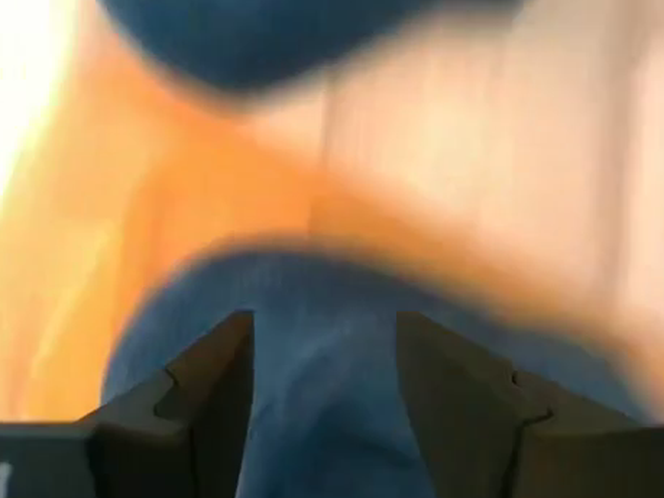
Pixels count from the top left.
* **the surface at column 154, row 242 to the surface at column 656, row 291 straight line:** 23.1 cm
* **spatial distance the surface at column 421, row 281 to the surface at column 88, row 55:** 20.7 cm
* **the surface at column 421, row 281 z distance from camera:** 22.1 cm
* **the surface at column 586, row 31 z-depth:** 22.8 cm
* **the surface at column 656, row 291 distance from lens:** 21.9 cm
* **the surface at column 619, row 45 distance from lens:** 22.7 cm
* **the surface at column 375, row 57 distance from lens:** 23.0 cm
